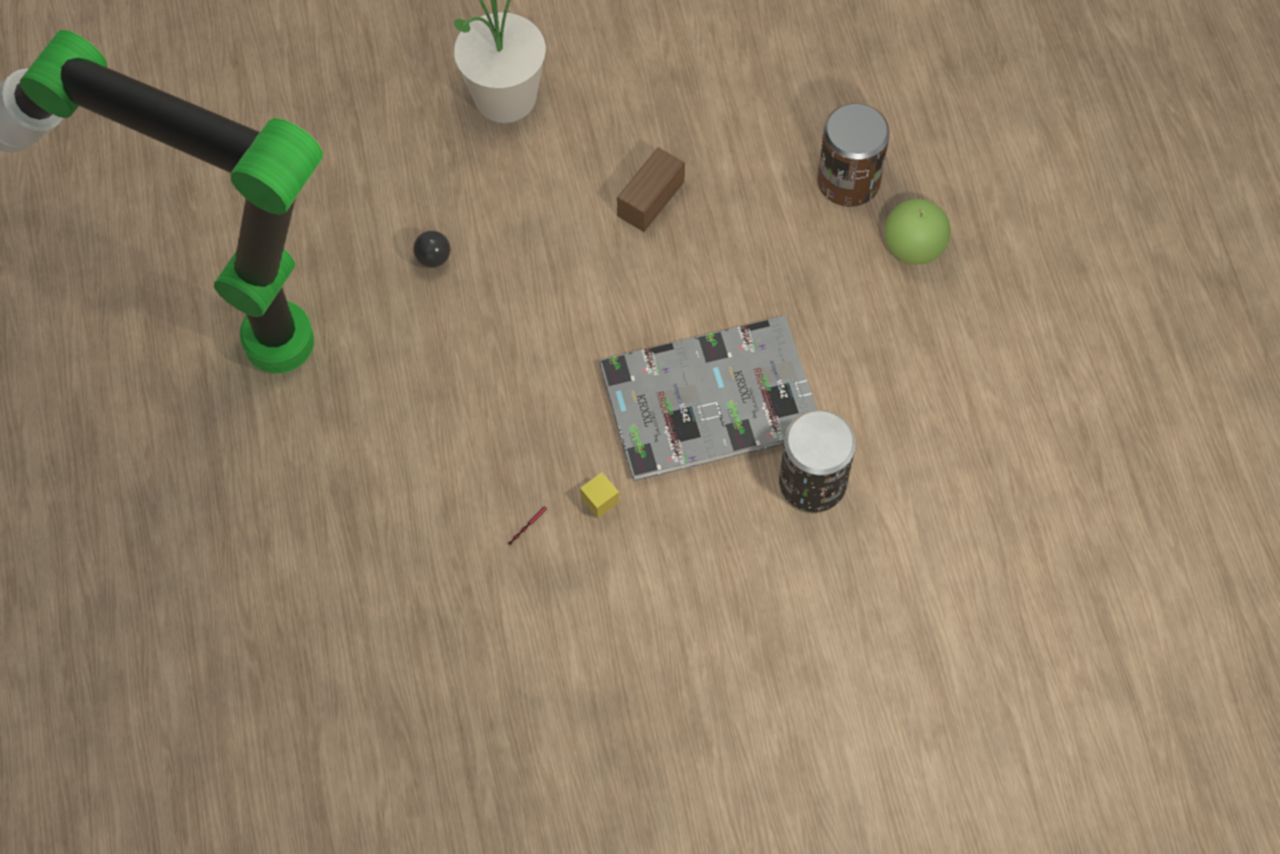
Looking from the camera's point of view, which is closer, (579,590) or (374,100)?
(579,590)

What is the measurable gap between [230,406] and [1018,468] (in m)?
0.868

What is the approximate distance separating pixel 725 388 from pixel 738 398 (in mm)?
19

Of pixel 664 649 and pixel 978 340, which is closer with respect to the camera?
pixel 664 649

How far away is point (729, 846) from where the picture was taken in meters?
2.026

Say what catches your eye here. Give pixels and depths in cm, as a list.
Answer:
- can [852,154]: 224.2 cm
- book [706,397]: 222.3 cm

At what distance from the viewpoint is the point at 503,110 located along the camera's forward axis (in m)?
2.359

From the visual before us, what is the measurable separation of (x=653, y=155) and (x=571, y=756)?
701 millimetres

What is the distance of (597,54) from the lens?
2433 millimetres

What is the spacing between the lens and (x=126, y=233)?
7.652 feet

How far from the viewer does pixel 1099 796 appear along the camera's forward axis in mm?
2045

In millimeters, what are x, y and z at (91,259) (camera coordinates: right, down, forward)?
(-629, -192, 2318)

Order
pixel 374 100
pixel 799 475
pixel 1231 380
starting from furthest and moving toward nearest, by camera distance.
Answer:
pixel 374 100, pixel 1231 380, pixel 799 475

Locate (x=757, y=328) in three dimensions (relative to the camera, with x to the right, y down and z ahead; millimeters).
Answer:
(131, -110, 2259)

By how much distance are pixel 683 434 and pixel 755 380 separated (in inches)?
4.07

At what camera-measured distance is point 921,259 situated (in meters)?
2.268

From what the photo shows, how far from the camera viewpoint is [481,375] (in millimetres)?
2251

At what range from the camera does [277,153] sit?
1.837m
